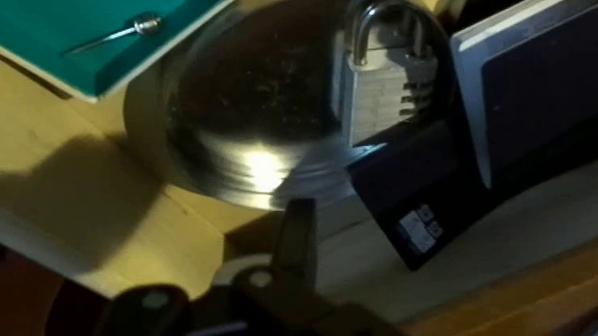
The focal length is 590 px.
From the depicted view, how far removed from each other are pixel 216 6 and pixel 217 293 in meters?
0.131

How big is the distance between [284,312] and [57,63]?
0.163m

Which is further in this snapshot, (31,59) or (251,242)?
(251,242)

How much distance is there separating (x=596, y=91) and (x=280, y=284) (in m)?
0.217

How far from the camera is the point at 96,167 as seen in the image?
25.3 cm

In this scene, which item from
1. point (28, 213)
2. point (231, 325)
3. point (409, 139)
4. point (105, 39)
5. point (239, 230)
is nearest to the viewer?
point (231, 325)

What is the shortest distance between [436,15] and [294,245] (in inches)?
6.41

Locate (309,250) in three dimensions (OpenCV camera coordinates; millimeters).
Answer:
(2, 18, 132)

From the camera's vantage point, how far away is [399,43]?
0.247 metres

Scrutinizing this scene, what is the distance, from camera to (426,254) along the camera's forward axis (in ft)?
1.023

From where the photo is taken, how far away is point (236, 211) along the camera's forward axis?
13.08 inches

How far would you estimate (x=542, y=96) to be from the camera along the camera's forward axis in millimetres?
260

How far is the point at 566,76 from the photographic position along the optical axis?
10.00 inches

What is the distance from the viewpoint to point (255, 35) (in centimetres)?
24.0

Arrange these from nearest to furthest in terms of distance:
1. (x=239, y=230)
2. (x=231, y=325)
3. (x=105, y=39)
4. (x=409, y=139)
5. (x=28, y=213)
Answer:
1. (x=231, y=325)
2. (x=28, y=213)
3. (x=105, y=39)
4. (x=409, y=139)
5. (x=239, y=230)

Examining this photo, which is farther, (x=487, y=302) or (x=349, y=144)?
(x=349, y=144)

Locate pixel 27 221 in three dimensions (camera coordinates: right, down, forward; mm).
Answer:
(-86, 17, 199)

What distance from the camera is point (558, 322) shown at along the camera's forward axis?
228mm

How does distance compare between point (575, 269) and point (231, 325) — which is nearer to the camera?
point (231, 325)

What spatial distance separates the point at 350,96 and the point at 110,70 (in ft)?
0.321

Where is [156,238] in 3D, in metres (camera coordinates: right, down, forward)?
(-0.063, 0.032, 0.274)

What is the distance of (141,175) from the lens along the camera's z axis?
28.8cm

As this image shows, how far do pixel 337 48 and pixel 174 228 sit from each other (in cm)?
11.9
